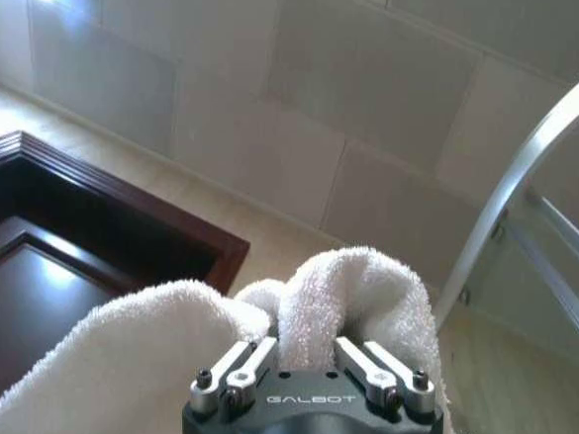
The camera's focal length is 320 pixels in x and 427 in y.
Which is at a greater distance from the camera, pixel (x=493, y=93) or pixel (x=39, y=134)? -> pixel (x=39, y=134)
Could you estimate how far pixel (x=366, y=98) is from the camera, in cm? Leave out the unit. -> 103.9
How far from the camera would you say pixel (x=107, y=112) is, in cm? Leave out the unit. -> 121.4
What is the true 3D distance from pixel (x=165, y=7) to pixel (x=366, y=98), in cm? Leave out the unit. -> 69.3
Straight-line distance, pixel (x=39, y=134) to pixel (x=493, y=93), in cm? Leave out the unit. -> 150.1
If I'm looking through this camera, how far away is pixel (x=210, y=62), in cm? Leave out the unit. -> 109.0
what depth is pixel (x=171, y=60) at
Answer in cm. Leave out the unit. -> 111.2
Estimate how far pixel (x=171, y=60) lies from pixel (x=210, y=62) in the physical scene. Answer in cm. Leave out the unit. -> 14.1
